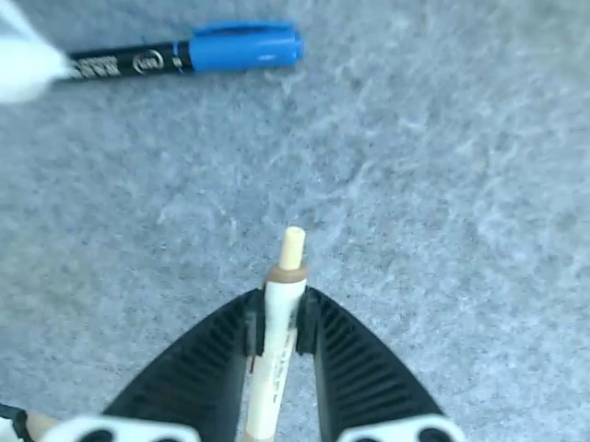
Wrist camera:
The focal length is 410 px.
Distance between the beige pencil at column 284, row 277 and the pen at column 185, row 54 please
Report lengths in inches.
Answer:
About 3.5 in, straight-line.
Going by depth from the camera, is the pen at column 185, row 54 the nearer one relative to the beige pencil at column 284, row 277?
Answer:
Nope
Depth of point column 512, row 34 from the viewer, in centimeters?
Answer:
Depth: 15.5 cm.
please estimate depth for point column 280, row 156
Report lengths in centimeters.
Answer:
Looks like 17.4 cm.
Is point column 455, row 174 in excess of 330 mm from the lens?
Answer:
Nope
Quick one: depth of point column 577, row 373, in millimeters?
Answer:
It's roughly 212 mm from the lens.
